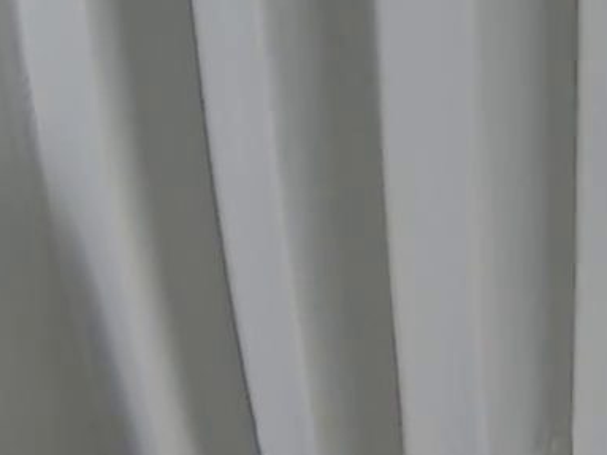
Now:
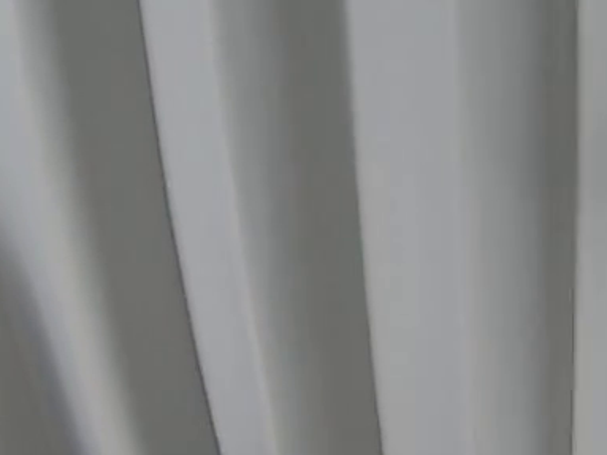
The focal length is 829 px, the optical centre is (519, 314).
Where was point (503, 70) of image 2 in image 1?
[513, 59]
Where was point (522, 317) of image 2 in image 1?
[528, 279]
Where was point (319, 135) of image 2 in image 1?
[350, 115]
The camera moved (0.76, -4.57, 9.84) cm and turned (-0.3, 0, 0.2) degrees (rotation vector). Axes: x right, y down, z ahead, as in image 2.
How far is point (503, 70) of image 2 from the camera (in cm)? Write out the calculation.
In image 1: (513, 59)
Lens distortion: too large to triangulate
Depth by eye ≈ 68.9 cm
